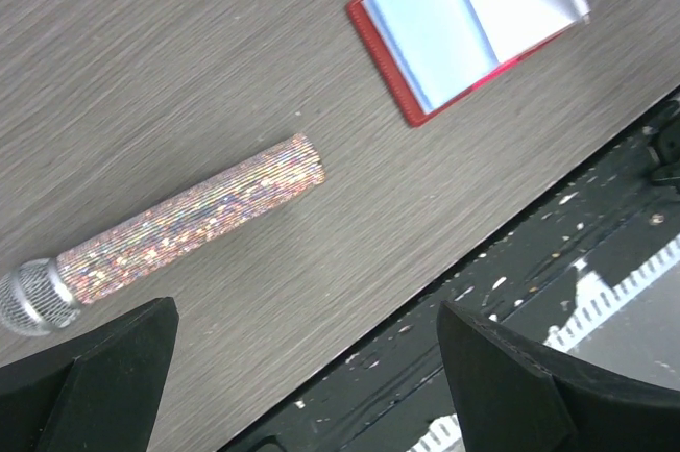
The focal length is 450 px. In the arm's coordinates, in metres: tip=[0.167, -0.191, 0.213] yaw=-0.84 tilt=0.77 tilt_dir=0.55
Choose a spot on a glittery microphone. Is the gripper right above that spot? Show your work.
Glittery microphone: pixel (45, 292)
Spot straight below the gripper: (261, 245)
Gap right in the picture ≈ -0.138 m
Gap up in the picture ≈ -0.023 m
Picture right, in the arm's axes = (cos(yaw), sin(yaw)) = (cos(-0.84), sin(-0.84)) = (0.667, -0.745)
Picture up, in the arm's axes = (-sin(yaw), cos(yaw)) = (0.745, 0.667)
Move = gap right · picture right + gap up · picture up = -0.138 · (0.667, -0.745) + (-0.023) · (0.745, 0.667) = (-0.109, 0.087) m
Target = tip + move = (0.167, -0.191) + (-0.109, 0.087) = (0.058, -0.104) m
Length of the move = √((-0.109)² + 0.087²) = 0.139 m
Lined up (within 0.02 m)? 0.139 ≥ 0.02, so no
